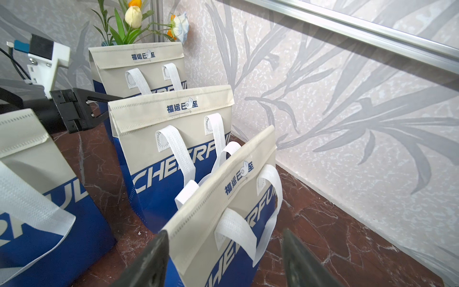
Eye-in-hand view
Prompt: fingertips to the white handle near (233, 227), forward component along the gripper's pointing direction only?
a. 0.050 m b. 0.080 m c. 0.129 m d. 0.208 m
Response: a. 0.050 m

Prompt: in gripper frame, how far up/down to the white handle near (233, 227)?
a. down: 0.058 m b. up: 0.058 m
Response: a. down: 0.058 m

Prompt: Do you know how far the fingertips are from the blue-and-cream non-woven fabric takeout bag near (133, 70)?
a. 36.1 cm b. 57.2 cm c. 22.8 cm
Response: a. 36.1 cm

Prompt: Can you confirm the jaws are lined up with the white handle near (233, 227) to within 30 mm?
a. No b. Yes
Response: a. No

